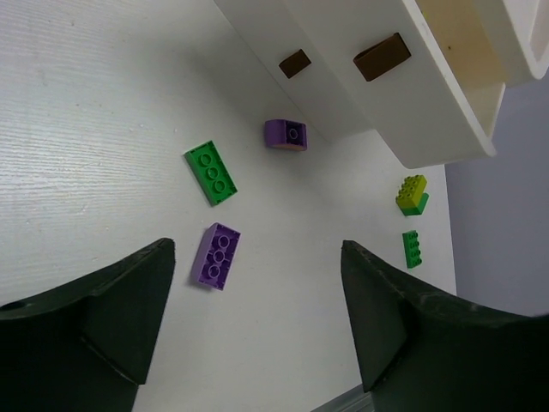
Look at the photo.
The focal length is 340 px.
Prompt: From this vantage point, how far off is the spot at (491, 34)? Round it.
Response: It's 28 centimeters away.

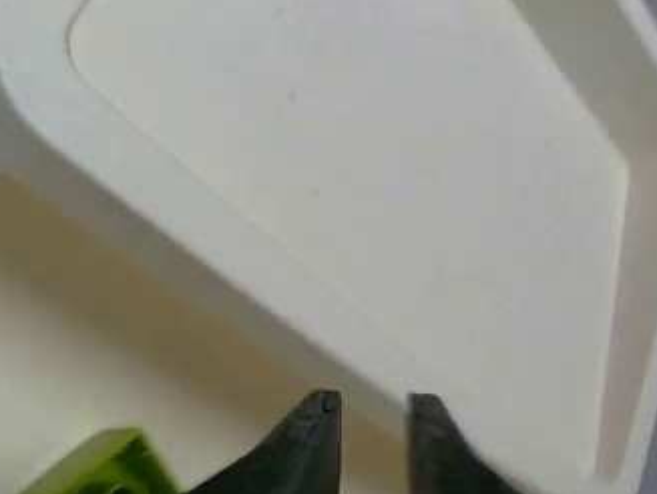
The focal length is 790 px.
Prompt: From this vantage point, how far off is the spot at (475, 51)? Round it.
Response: It's 29 centimeters away.

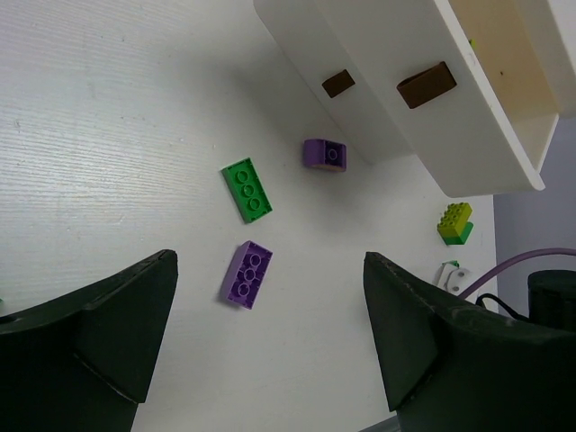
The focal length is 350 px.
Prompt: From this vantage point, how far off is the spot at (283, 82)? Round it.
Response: It's 43 centimeters away.

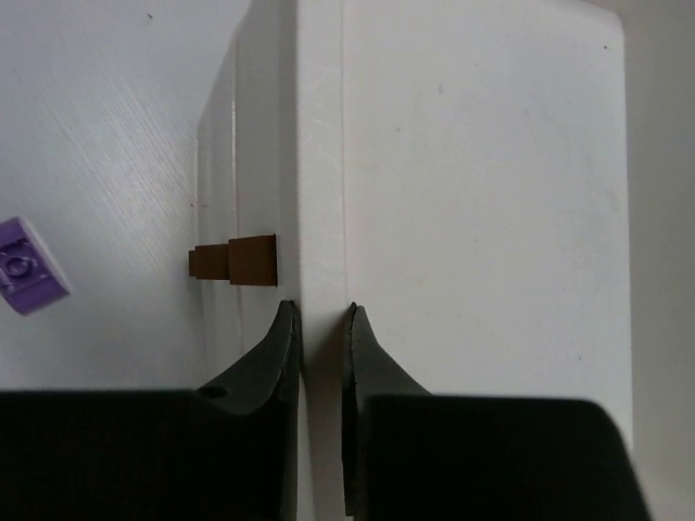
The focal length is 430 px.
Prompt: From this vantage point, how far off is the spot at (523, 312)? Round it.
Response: It's 26 centimeters away.

